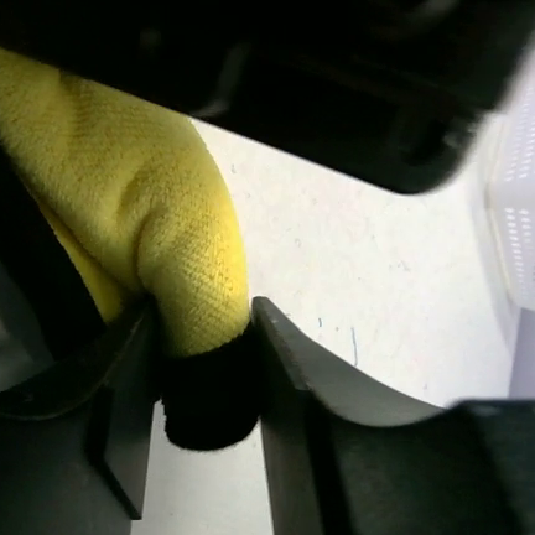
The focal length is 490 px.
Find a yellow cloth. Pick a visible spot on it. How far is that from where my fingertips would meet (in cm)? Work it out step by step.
Where the fingertips would meet: pixel (204, 309), depth ≈ 14.9 cm
Yellow cloth: pixel (123, 180), depth ≈ 11.4 cm
Forward = object depth - fingertip depth = 11.4 - 14.9 = -3.5 cm
Right of the fingertips ≈ -1.9 cm
Down from the fingertips ≈ -3.4 cm
Total distance = √(forward² + right² + down²) = √((-3.5)² + (-1.9)² + (-3.4)²) = 5.2 cm
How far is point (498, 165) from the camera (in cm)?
50.5
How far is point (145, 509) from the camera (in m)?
0.165
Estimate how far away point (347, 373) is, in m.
0.089
